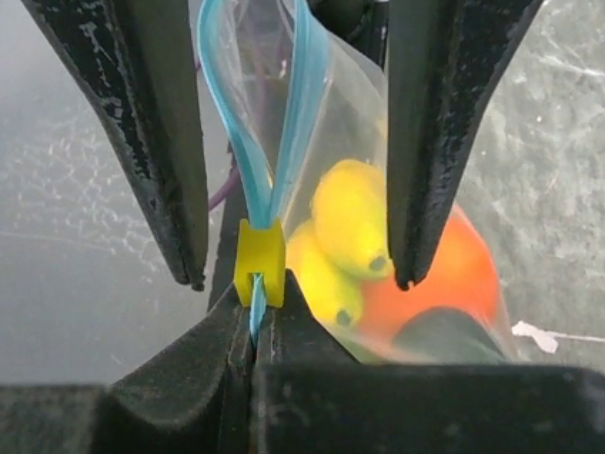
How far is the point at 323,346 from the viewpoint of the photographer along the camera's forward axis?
9.4cm

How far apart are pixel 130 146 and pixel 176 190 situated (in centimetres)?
1.1

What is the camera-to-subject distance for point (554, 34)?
1.473 feet

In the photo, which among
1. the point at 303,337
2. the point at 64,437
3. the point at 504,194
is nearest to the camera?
the point at 64,437

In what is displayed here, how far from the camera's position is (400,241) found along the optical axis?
0.367 feet

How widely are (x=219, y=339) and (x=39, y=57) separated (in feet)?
2.08

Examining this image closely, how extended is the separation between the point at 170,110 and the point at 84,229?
49.7 centimetres

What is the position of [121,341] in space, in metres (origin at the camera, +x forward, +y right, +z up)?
(0.511, -0.149, -0.094)

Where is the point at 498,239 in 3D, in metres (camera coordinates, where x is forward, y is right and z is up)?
(0.427, 0.134, -0.008)

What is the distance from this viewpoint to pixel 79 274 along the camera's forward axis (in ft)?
1.79

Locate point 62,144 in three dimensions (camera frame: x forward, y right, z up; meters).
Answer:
(0.594, -0.234, 0.080)

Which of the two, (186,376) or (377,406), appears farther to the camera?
(186,376)

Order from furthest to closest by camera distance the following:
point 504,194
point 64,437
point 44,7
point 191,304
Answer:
1. point 191,304
2. point 504,194
3. point 44,7
4. point 64,437

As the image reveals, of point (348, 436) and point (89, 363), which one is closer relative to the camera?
point (348, 436)

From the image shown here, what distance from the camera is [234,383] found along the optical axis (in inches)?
3.19

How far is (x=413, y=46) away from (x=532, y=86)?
1.281ft

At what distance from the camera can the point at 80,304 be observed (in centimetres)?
53.7

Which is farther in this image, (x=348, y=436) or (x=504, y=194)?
(x=504, y=194)

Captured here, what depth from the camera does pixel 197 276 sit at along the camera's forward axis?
0.363 ft

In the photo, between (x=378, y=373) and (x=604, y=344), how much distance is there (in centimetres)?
40.4

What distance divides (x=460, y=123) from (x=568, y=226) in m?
0.36

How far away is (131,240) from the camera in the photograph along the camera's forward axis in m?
0.53

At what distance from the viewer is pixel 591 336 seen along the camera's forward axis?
0.39 metres
